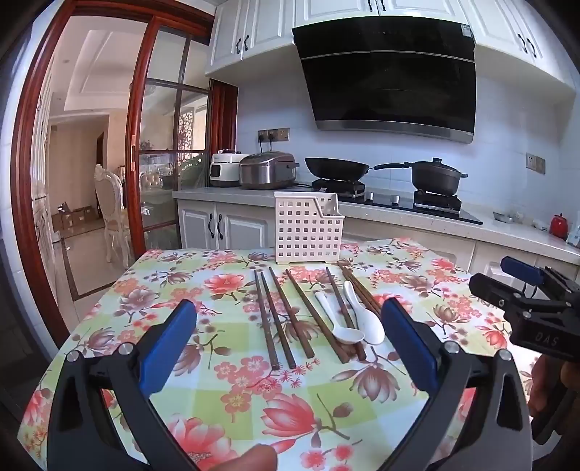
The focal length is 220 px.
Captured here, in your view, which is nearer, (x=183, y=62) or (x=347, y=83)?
(x=347, y=83)

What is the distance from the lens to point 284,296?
353mm

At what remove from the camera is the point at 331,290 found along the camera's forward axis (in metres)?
0.378

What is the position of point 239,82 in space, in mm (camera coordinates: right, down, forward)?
(-377, -1189, 1374)

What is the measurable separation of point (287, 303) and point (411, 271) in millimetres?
304

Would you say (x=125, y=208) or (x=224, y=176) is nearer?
(x=224, y=176)

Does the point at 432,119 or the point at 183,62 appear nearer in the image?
the point at 432,119

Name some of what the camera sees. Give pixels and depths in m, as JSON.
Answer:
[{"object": "desk", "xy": [188, 286], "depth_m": 0.369}, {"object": "white basket", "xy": [308, 231], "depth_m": 0.461}, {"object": "chopsticks", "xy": [277, 321], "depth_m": 0.293}]

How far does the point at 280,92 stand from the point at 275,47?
44.5 centimetres

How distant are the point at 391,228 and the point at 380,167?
42.8 cm

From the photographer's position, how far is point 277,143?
1.443 metres

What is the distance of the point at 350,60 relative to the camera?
80.6 cm

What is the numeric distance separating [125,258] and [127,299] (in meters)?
2.143

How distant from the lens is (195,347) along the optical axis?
231 millimetres

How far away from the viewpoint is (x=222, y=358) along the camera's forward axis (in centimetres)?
22.0

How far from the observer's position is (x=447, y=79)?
63.1 cm

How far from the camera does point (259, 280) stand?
0.404m

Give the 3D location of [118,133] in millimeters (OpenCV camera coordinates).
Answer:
(-3534, -2169, 3246)
